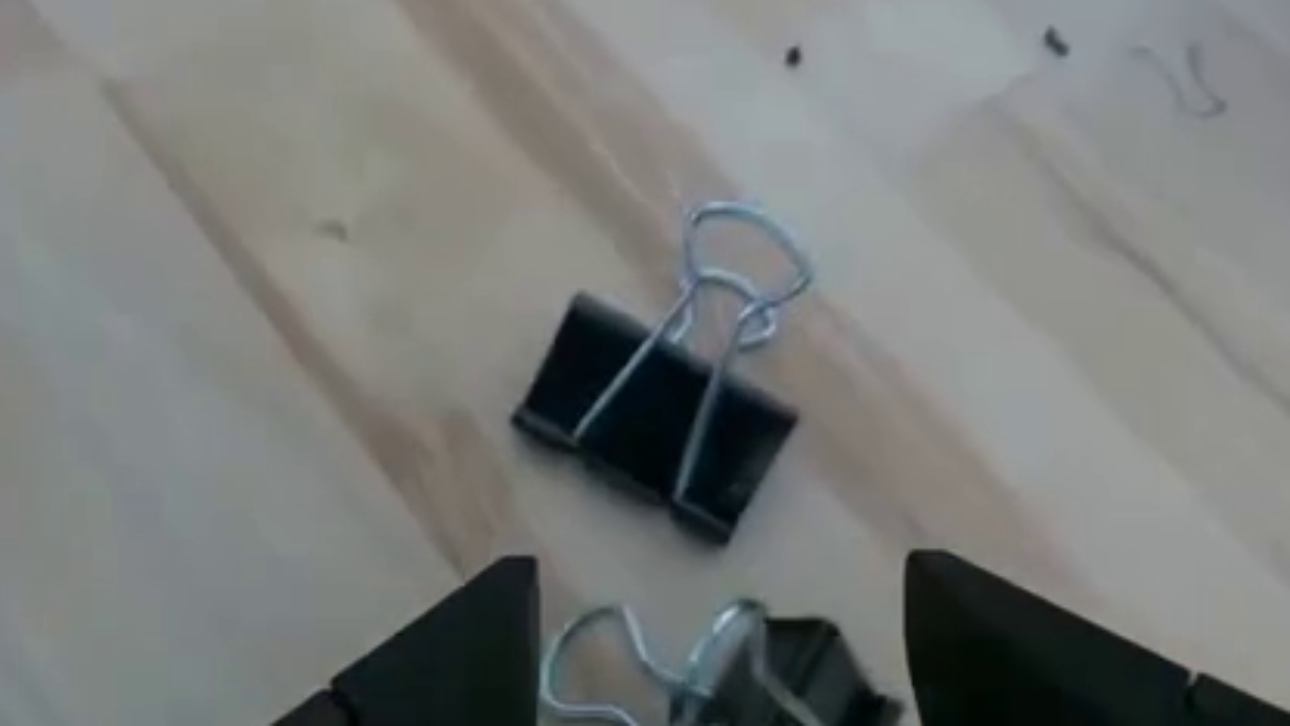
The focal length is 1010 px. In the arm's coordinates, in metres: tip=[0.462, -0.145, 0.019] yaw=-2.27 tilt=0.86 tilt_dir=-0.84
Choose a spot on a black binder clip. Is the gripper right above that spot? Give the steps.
Black binder clip: at (646, 411)
Spot straight below the gripper: (683, 628)
Offset right in the picture ≈ -0.005 m
Offset up in the picture ≈ 0.027 m
Picture right, in the arm's axes = (cos(yaw), sin(yaw)) = (cos(-2.27), sin(-2.27)) = (-0.644, -0.765)
Picture up, in the arm's axes = (-sin(yaw), cos(yaw)) = (0.765, -0.644)
Move = offset right × picture right + offset up × picture up = -0.005 × (-0.644, -0.765) + 0.027 × (0.765, -0.644) = (0.024, -0.014) m
New position = tip + move = (0.462, -0.145) + (0.024, -0.014) = (0.486, -0.159) m
Length of the move = √(0.024² + (-0.014)²) = 0.028 m
Lined up (within 0.02 m)? 0.028 ≥ 0.02, so no
